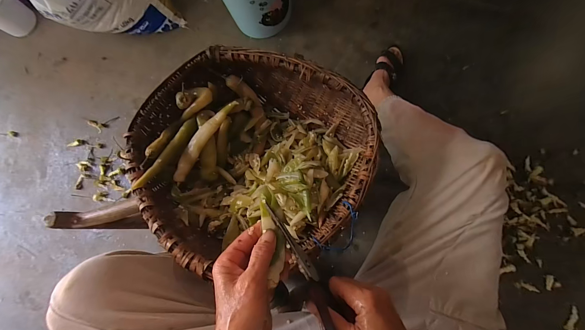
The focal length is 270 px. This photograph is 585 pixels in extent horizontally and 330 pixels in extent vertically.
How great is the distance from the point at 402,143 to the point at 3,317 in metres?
1.26

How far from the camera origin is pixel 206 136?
0.44m

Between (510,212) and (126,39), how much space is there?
1.37 metres

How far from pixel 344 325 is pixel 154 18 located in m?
1.07

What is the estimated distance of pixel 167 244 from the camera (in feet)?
1.22

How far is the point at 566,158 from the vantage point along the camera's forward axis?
773 millimetres

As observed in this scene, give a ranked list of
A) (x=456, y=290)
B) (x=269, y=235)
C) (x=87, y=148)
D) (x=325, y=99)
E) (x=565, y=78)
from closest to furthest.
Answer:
1. (x=269, y=235)
2. (x=456, y=290)
3. (x=325, y=99)
4. (x=565, y=78)
5. (x=87, y=148)

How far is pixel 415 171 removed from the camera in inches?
19.79

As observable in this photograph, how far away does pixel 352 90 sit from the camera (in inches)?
16.18

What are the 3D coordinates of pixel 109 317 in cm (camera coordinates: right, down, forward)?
(-20.8, 17.4, 30.6)

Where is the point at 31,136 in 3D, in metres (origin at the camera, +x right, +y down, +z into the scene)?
(-0.915, -0.100, 0.941)

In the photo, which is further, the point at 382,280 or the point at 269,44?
the point at 269,44

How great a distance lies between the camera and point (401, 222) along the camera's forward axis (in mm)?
448

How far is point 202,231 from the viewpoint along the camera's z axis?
447 millimetres

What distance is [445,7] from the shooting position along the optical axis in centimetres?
84.5

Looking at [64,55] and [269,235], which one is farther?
[64,55]

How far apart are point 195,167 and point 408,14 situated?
832 mm

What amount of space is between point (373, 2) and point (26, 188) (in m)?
1.32

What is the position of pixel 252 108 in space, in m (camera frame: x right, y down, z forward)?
(-0.074, -0.104, 0.494)

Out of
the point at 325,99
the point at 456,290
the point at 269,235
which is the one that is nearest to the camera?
the point at 269,235

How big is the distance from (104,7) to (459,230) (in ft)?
3.59

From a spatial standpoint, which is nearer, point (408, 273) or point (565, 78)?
point (408, 273)

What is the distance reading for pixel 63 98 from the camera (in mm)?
959
